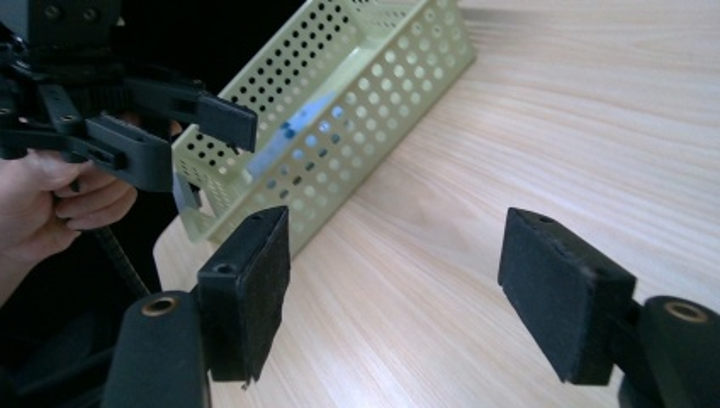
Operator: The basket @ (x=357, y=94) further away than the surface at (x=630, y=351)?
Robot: yes
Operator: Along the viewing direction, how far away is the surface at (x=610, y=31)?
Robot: Roughly 0.269 m.
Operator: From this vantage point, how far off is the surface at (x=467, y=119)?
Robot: 0.302 m or so.
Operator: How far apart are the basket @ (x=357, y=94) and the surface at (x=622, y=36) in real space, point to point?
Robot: I'd say 0.193 m.
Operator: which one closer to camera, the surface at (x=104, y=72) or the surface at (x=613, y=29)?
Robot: The surface at (x=104, y=72) is in front.
